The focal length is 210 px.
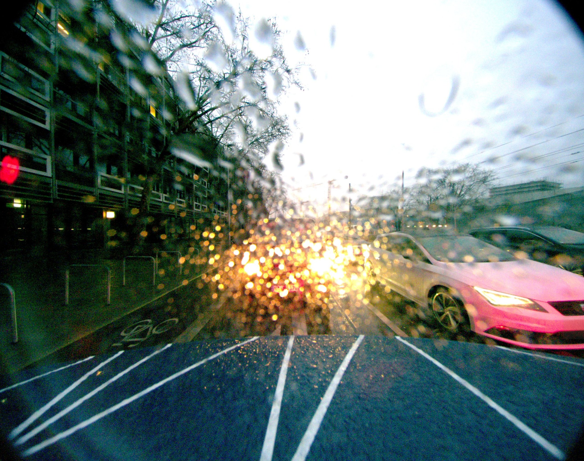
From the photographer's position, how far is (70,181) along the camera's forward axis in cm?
1295

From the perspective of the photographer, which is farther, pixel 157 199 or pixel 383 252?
pixel 157 199

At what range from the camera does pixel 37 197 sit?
1037 cm

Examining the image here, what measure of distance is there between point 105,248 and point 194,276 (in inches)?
529

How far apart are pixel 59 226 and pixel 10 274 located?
11.4m

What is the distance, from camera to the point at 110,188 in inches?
630

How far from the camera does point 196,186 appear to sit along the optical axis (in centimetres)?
2927

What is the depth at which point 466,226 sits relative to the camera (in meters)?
49.1

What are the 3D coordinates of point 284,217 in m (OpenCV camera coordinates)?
(-2.57, -4.69, 63.39)

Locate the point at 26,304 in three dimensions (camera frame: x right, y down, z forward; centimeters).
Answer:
(-611, 165, 470)

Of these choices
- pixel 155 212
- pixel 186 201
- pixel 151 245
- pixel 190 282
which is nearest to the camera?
pixel 190 282

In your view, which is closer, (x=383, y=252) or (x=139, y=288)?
(x=383, y=252)

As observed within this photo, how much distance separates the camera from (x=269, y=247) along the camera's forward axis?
5522mm

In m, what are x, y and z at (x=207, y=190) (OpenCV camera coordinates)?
(-13.94, -6.94, 33.45)

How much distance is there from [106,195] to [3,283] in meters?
9.76

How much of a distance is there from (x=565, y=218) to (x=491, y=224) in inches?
470

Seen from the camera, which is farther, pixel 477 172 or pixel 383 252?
pixel 477 172

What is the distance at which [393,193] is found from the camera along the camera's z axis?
231 ft

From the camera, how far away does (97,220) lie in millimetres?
15751

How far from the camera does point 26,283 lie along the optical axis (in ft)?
21.4

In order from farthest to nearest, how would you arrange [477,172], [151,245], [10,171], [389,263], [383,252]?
1. [477,172]
2. [151,245]
3. [10,171]
4. [383,252]
5. [389,263]

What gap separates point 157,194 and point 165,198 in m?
3.52

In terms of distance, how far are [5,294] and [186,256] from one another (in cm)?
817
